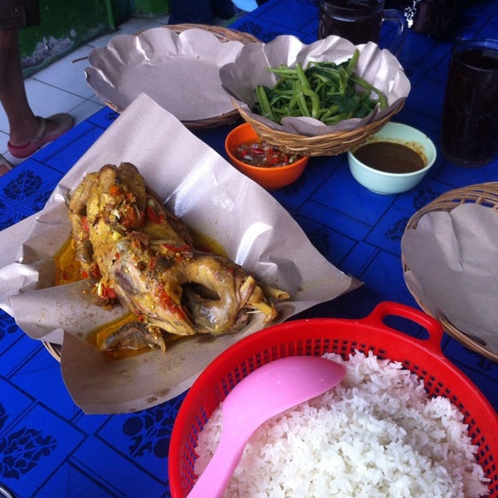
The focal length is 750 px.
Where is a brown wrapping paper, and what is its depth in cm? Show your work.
Pixel: (456, 268)
Opposite edges: (441, 212), (490, 349)
Apparent size = √((490 - 441)² + (349 - 212)²) = 145 px
Real size ≈ 14.1 cm
Distance from the camera = focal length × real size / apparent size = 750 × 14.1 / 145 = 72.9 cm
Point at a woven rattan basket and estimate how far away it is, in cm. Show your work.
Pixel: (319, 140)
Opposite edges: (261, 137), (402, 107)
Apparent size = √((402 - 261)² + (137 - 107)²) = 144 px
Real size ≈ 15.1 cm
Distance from the camera = focal length × real size / apparent size = 750 × 15.1 / 144 = 78.6 cm
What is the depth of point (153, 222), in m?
0.764
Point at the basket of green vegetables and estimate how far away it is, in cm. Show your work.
Pixel: (314, 92)
Opposite edges: (223, 85), (406, 95)
Apparent size = √((406 - 223)² + (95 - 85)²) = 183 px
Real size ≈ 20.7 cm
Distance from the camera = focal length × real size / apparent size = 750 × 20.7 / 183 = 84.8 cm
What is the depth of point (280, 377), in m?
0.597
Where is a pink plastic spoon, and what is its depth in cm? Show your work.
Pixel: (261, 407)
Opposite edges: (187, 497), (315, 356)
Apparent size = √((315 - 187)² + (497 - 356)²) = 190 px
Real size ≈ 15.0 cm
Distance from the camera = focal length × real size / apparent size = 750 × 15.0 / 190 = 59.2 cm
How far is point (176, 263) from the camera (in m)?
0.717
